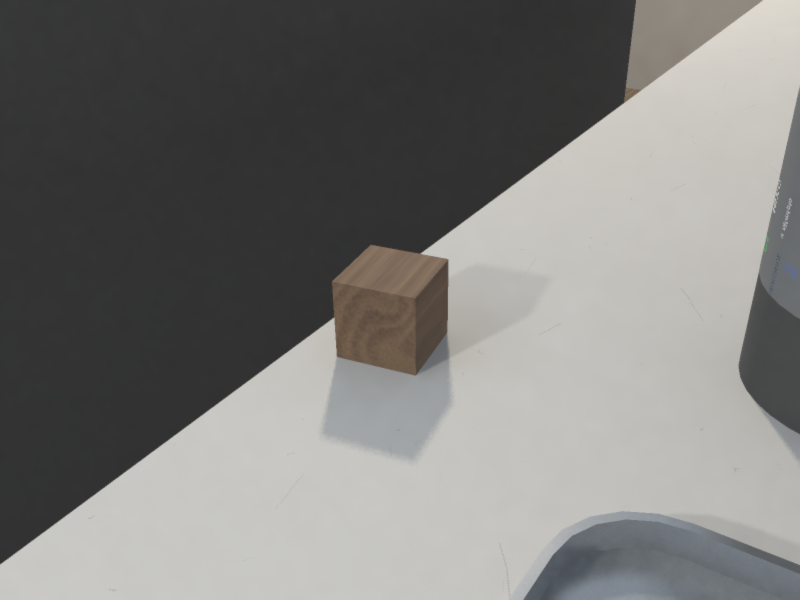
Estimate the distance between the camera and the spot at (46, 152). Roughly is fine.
477 mm
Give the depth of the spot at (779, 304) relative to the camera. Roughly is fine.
277 mm
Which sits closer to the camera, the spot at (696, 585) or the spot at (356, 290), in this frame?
the spot at (696, 585)
